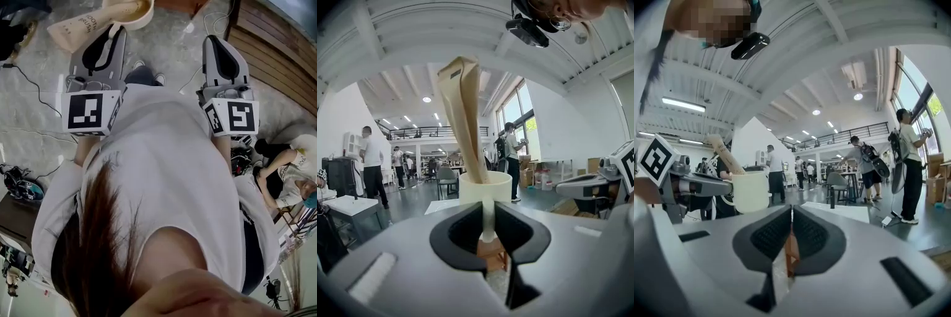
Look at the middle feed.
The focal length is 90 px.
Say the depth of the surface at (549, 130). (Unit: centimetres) 221.6 centimetres
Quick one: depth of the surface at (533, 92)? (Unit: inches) 101.2 inches
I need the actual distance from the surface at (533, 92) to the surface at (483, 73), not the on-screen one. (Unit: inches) 110.3 inches
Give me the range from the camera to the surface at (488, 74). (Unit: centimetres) 377.8 centimetres
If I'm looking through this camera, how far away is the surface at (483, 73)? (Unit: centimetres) 369.7 centimetres
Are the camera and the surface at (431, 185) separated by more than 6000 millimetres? no
